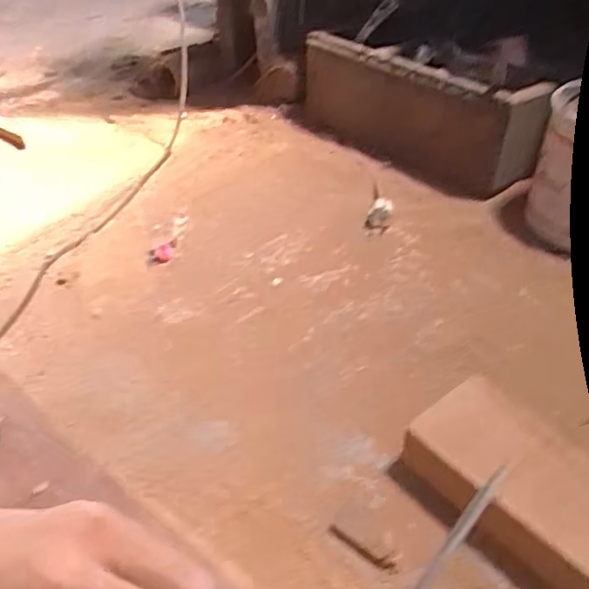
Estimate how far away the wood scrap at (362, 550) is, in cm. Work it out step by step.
Edge pixels: (328, 530), (395, 567)
Actual size ~ 7.4 cm
Size in pixels = sqrt((395 - 328)**2 + (567 - 530)**2) = 77 px
Focal length ~ 630 px
Depth = focal length * actual size / size in pixels = 630 * 7.4 / 77 = 60.5 cm
